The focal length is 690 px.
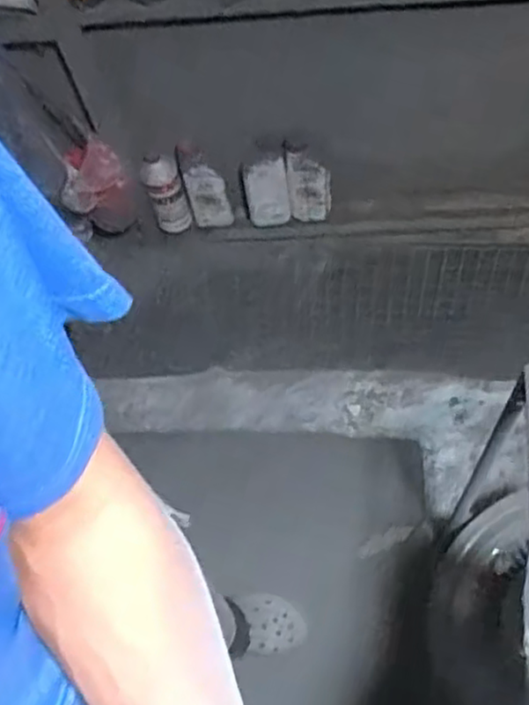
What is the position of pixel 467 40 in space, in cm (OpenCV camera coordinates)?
(37.0, -56.2, 123.3)

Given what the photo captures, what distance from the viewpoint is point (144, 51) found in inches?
49.67

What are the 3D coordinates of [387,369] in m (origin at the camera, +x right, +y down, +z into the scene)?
(0.261, 0.035, 1.428)

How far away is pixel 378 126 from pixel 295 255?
1.050 feet

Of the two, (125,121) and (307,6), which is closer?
(307,6)

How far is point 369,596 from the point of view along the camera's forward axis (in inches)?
48.52

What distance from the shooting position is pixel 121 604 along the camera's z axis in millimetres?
355

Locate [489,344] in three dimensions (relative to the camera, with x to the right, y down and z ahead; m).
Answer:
(0.481, -0.017, 1.433)

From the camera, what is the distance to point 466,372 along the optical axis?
4.569 ft

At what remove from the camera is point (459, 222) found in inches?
61.23

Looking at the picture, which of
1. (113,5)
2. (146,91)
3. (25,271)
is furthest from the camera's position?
(146,91)

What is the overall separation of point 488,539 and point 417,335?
536mm

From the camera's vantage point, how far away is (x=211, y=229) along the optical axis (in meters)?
1.548

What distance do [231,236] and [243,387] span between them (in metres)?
0.346

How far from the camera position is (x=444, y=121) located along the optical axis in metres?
1.428

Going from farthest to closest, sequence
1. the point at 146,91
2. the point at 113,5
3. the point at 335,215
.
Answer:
the point at 335,215 > the point at 146,91 > the point at 113,5

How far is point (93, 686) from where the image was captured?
0.360 m

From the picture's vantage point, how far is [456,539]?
1038mm

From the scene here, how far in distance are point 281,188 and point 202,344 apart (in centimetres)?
37.2

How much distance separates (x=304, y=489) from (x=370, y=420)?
199mm

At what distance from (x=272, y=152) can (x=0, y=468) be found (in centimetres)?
124.2

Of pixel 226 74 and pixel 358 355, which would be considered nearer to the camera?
pixel 226 74

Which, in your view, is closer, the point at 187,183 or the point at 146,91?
the point at 146,91
